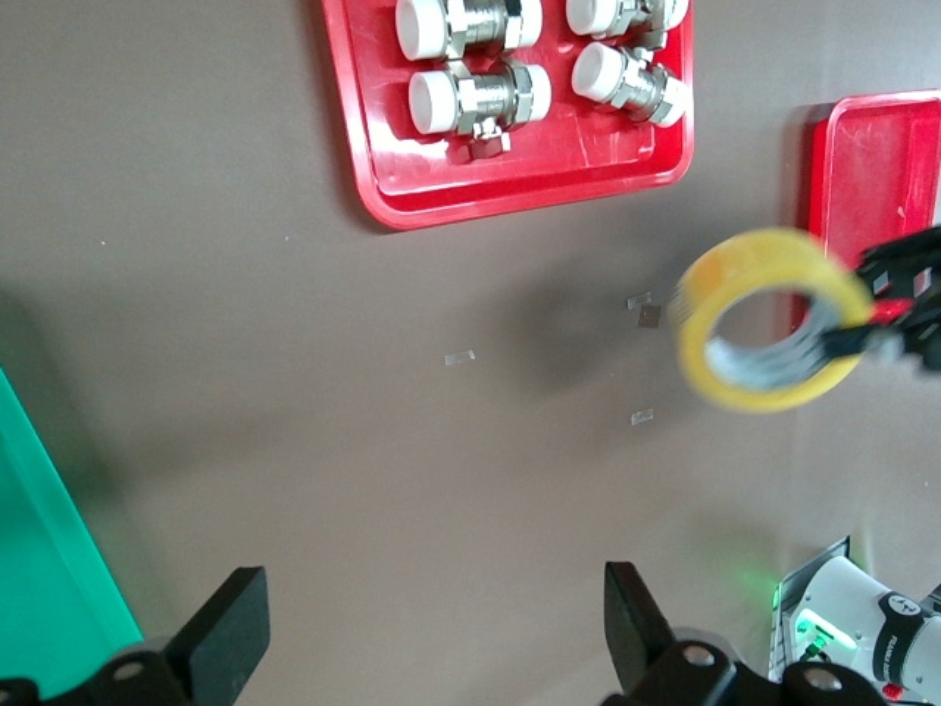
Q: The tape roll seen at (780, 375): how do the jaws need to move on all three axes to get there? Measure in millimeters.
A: 239 millimetres right, 27 millimetres up and 265 millimetres forward in the gripper frame.
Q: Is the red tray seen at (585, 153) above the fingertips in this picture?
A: Yes.
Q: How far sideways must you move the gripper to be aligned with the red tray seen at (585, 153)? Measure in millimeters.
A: Roughly 109 millimetres right for the red tray seen at (585, 153).
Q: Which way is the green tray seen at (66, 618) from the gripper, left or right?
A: Hmm, left.
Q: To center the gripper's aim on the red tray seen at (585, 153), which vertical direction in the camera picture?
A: Nudge it up.
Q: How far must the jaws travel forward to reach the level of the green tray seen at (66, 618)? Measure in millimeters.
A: Approx. 210 millimetres.
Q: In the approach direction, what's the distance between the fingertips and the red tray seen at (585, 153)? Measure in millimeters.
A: Close to 367 millimetres.
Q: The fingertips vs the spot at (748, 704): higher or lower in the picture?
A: In the picture, the fingertips appear higher than the spot at (748, 704).
